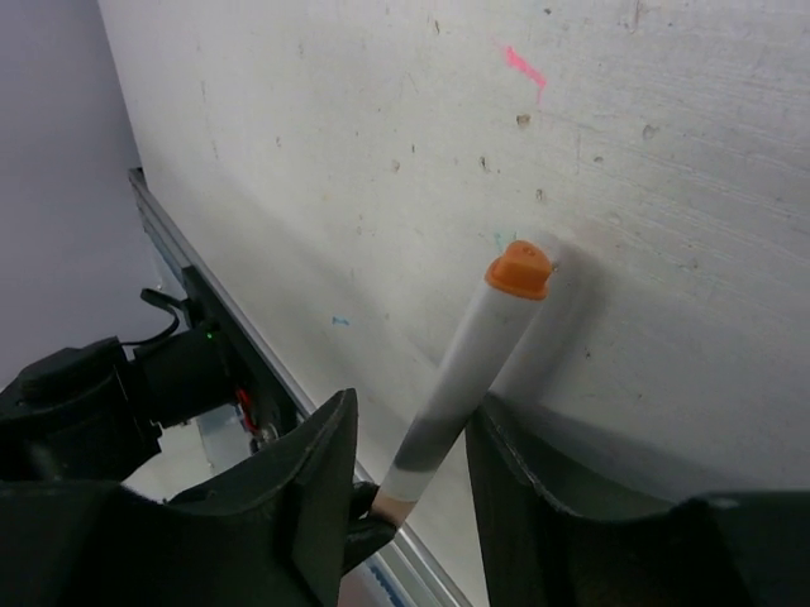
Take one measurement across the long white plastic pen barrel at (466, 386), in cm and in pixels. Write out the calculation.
Actual size ≈ 1.3 cm
Edge pixels: (438, 370), (482, 396)
Size in the image = √((482 − 438)² + (396 − 370)²) = 51 px
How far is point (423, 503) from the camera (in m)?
0.207
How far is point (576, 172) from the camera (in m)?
0.097
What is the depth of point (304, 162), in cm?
19.4
